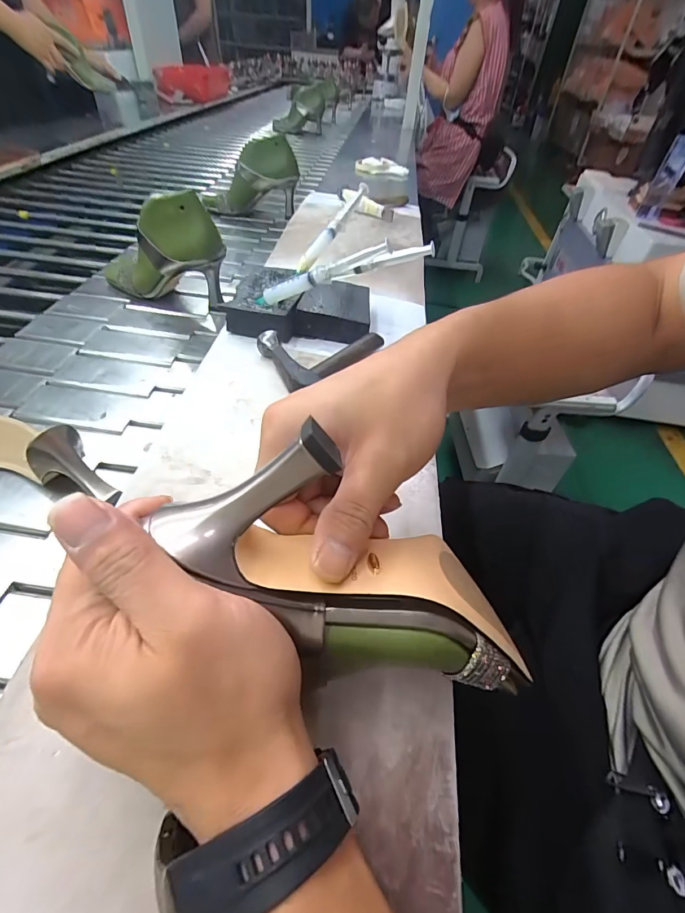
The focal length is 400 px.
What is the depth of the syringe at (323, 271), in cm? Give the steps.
Edges: (256, 301), (389, 246)
Real span ≈ 15.3 cm
Span in pixels = √((389 - 256)² + (301 - 246)²) = 144 px
Depth = focal length · real span / span in pixels = 400 · 15.3 / 144 = 42.5 cm
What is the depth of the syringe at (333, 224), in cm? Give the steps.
Edges: (367, 186), (298, 272)
Real span ≈ 14.7 cm
Span in pixels = √((367 - 298)² + (272 - 186)²) = 110 px
Depth = focal length · real span / span in pixels = 400 · 14.7 / 110 = 53.5 cm
